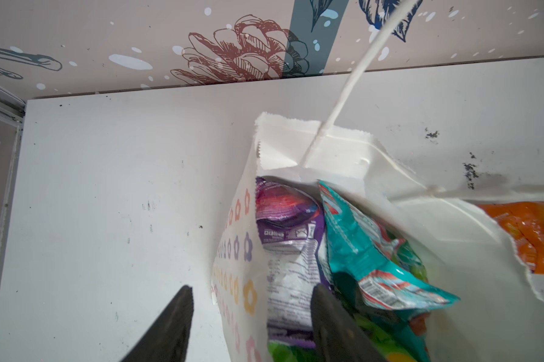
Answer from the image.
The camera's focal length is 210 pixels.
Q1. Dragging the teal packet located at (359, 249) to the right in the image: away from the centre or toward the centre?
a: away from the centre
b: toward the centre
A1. a

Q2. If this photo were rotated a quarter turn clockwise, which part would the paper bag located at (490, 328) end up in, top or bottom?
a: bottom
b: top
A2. a

